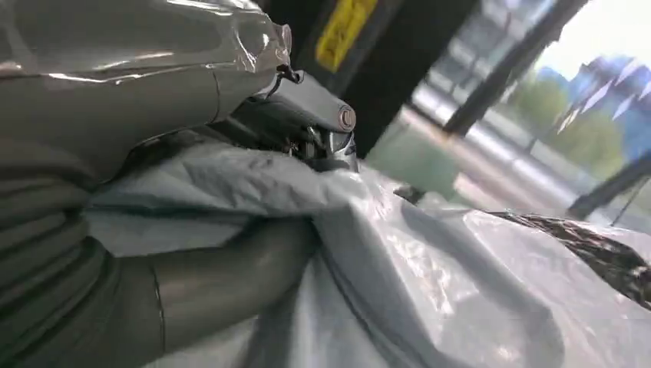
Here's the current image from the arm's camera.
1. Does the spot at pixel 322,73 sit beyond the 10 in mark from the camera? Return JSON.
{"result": false}
